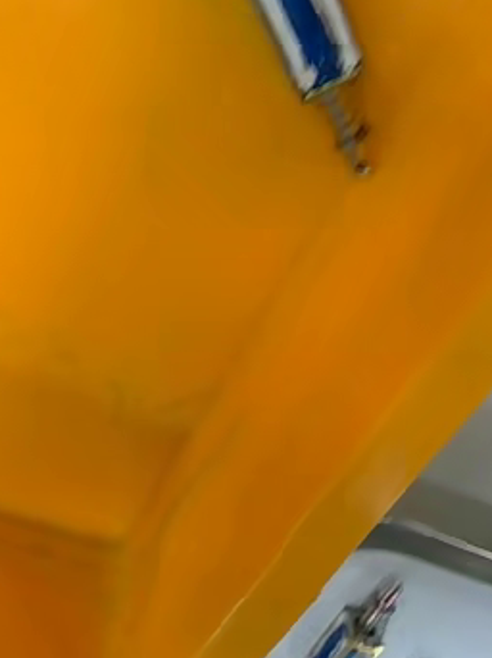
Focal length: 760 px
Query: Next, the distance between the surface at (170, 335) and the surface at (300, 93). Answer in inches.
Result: about 2.9 in
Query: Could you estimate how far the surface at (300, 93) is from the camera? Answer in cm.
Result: about 16.6 cm
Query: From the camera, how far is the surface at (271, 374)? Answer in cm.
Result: about 19.2 cm
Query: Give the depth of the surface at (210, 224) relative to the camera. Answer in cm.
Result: about 19.0 cm
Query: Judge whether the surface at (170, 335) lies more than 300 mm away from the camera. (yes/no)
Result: no
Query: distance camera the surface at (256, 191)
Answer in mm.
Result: about 186 mm
